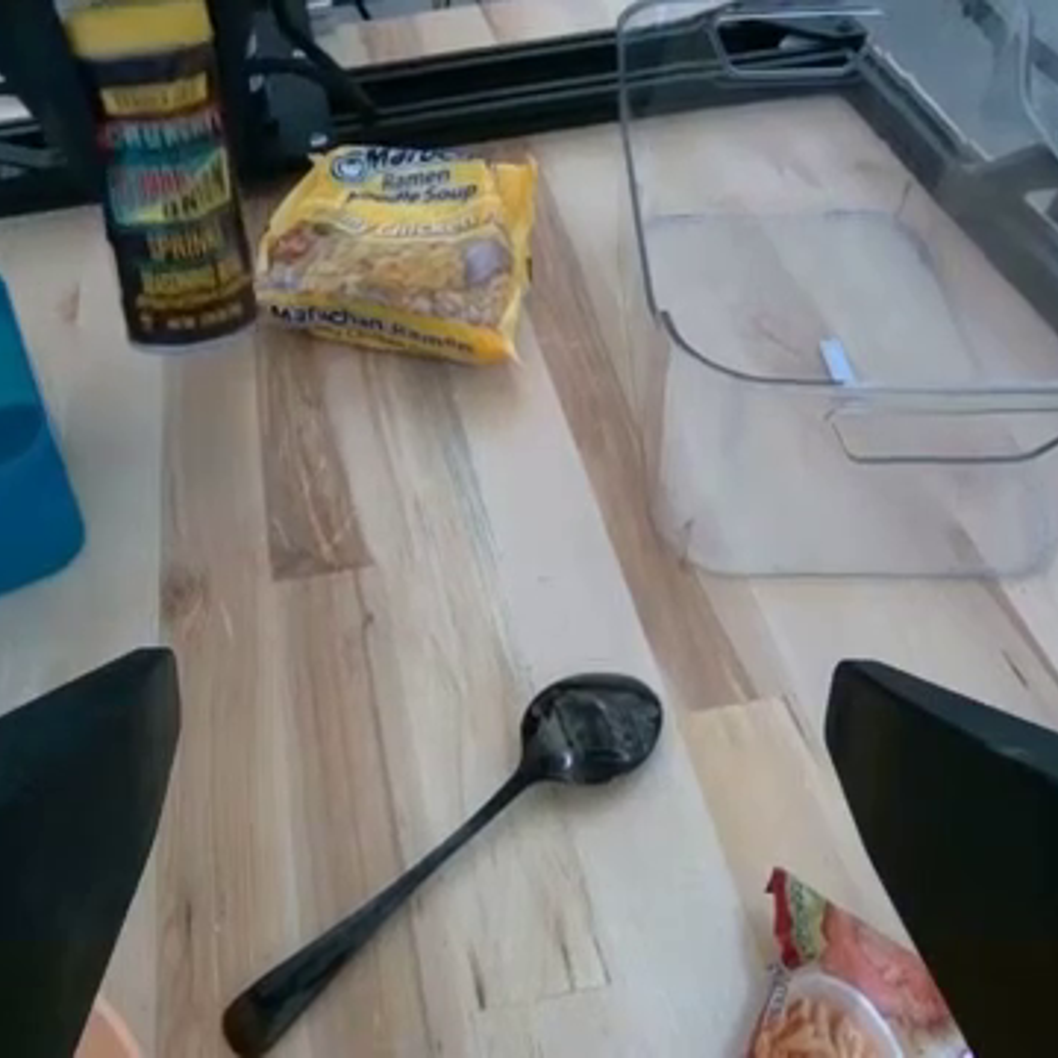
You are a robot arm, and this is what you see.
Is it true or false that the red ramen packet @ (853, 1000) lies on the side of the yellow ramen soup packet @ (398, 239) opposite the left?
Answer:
true
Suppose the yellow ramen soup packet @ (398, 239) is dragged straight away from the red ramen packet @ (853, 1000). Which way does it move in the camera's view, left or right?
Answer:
left
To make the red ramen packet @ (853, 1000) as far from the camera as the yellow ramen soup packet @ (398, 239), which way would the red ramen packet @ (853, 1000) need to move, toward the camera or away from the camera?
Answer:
away from the camera
